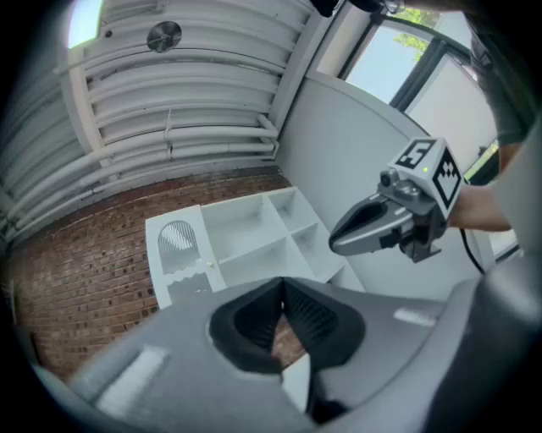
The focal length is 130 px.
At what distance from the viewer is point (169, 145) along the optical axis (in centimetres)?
79.9

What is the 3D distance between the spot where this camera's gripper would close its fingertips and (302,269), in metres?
0.672

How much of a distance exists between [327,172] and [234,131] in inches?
35.18

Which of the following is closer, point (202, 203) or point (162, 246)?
point (162, 246)

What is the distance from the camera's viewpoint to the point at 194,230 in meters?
0.579

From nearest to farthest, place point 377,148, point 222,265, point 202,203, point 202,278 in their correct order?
point 202,278 < point 222,265 < point 377,148 < point 202,203

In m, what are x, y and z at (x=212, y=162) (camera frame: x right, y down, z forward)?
(-0.614, -0.506, 1.125)

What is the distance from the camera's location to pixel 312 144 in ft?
3.706

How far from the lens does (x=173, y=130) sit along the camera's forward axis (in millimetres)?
714

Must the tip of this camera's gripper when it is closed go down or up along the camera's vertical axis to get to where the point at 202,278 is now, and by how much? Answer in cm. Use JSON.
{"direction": "down", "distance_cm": 23.3}

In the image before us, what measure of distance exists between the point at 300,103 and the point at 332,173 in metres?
0.841

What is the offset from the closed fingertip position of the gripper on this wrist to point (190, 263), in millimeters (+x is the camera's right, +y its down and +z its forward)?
(-395, 173, 396)

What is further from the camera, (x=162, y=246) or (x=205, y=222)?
(x=205, y=222)

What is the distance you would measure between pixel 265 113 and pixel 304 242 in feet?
4.988

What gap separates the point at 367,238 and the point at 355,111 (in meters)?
1.124

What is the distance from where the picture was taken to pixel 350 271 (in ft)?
2.484

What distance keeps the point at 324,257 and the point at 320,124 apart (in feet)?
3.786

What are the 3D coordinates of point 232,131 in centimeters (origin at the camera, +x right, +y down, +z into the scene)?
(-36.3, -70.9, 94.7)

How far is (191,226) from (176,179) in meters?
0.818

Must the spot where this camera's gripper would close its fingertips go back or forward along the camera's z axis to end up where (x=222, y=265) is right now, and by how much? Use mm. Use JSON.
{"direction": "forward", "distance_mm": 487}

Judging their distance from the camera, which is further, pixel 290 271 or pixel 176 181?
pixel 176 181

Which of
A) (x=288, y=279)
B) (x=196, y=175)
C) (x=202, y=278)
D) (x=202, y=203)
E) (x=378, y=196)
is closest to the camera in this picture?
(x=288, y=279)

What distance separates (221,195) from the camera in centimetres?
112.4

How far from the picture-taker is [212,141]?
1.044 m

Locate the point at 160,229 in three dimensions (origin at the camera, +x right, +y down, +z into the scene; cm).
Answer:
(-58.2, 7.7, 52.0)

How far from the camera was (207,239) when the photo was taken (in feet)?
1.893

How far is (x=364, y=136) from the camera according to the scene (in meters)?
0.734
